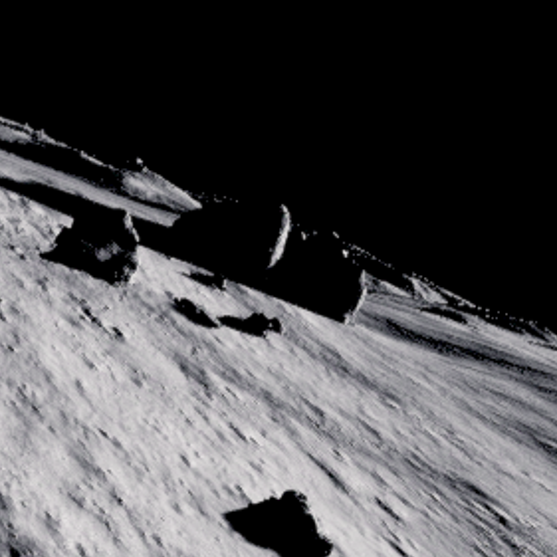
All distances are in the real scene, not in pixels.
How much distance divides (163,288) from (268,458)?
1633cm

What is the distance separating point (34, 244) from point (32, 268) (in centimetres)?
366

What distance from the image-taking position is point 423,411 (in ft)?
132

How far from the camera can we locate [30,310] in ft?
63.3

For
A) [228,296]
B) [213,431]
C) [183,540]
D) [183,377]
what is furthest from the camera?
[228,296]

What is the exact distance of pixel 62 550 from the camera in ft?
31.2

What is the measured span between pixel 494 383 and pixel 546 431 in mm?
17729

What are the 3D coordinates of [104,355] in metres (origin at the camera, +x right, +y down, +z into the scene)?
(-5.32, 2.46, 19.00)

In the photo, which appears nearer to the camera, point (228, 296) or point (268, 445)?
point (268, 445)

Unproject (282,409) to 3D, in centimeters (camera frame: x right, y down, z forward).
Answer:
(13, 525, 2435)

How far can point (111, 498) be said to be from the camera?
11.7 metres

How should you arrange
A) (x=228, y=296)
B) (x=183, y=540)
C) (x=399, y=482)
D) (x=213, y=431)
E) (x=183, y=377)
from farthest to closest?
(x=228, y=296)
(x=399, y=482)
(x=183, y=377)
(x=213, y=431)
(x=183, y=540)

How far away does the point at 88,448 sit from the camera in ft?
42.8

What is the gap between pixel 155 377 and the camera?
64.7 feet

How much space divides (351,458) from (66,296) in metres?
12.0

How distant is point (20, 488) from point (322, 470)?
11443mm

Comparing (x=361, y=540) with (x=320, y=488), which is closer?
(x=361, y=540)

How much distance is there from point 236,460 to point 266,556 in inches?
169

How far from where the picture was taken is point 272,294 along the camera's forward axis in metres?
51.7

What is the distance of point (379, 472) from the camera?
910 inches

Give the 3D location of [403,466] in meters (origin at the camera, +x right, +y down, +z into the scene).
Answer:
(5.16, 7.94, 25.65)

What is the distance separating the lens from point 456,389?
53.9m

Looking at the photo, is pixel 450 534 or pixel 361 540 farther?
pixel 450 534
